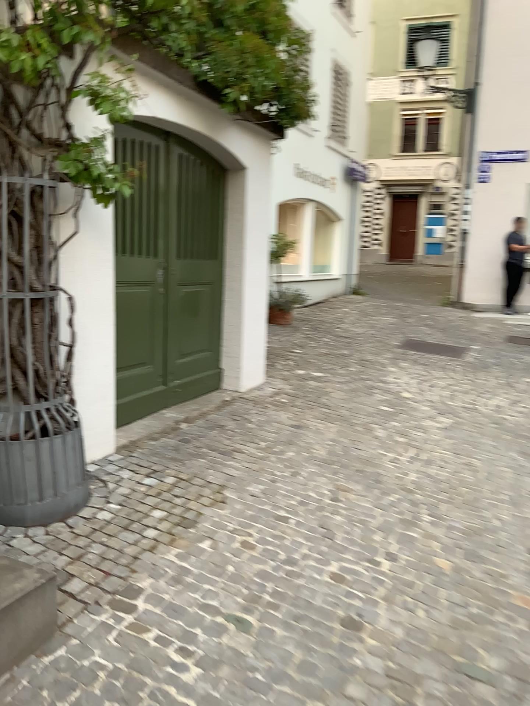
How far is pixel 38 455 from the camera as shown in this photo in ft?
8.40

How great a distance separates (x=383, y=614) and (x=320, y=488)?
3.44ft

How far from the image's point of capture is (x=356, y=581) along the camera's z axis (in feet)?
7.92

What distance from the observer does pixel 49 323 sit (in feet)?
8.81

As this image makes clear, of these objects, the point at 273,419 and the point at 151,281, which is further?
the point at 273,419

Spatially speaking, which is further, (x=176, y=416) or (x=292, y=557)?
(x=176, y=416)

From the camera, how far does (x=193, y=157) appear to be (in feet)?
13.8

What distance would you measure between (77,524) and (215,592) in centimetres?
75

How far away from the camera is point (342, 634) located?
2.10 metres

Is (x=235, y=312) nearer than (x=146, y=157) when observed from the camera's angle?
No

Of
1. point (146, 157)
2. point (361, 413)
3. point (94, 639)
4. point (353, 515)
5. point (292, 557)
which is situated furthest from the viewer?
point (361, 413)

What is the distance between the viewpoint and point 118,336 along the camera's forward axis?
367 cm

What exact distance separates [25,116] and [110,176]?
0.44 m

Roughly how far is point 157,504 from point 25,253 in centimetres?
131

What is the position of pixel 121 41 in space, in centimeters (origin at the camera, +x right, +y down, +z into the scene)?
(-77, -164, 312)

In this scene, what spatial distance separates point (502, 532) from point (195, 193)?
3.00 metres

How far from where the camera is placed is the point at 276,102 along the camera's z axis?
4.32 meters

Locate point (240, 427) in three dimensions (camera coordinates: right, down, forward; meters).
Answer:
(-0.18, 0.53, 4.08)

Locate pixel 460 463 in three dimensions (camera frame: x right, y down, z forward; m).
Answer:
(1.28, 0.74, 3.87)

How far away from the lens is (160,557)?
2434 millimetres

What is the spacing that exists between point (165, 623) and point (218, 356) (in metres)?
2.96

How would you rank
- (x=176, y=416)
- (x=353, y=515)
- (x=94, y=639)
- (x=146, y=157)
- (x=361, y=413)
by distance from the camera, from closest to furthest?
(x=94, y=639) < (x=353, y=515) < (x=146, y=157) < (x=176, y=416) < (x=361, y=413)

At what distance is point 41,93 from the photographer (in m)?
2.61
